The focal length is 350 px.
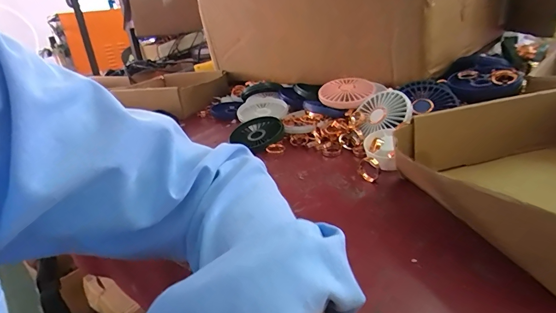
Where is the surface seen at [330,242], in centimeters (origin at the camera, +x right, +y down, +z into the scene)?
(3.0, 4.9, 19.8)

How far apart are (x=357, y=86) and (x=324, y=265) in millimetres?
423

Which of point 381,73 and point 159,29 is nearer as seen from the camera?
point 381,73

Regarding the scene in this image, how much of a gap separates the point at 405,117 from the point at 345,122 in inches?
3.50

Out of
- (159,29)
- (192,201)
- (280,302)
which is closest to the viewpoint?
(280,302)

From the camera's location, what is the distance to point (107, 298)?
3.153 feet

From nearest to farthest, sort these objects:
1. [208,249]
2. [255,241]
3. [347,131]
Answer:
[255,241] < [208,249] < [347,131]

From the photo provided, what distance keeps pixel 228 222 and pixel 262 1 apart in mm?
619

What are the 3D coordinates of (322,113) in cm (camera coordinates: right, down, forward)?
(7.0, -6.7, 55.0)

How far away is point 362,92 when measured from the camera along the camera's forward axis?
548 mm

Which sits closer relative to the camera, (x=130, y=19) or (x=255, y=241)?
(x=255, y=241)

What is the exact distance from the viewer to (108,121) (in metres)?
0.23

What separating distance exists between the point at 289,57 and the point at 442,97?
0.37 meters

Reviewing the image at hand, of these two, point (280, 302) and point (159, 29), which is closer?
point (280, 302)

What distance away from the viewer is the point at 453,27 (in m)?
0.64

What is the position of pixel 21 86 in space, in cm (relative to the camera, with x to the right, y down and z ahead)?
(-14.1, -3.8, 19.1)

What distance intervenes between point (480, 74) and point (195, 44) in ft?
2.98

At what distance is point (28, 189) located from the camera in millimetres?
192

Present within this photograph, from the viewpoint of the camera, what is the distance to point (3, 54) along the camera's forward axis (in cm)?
19.0

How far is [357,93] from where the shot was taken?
1.805ft

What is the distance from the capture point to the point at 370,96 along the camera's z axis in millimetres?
529

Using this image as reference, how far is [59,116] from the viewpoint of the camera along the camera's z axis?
210 mm

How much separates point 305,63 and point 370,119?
0.954ft
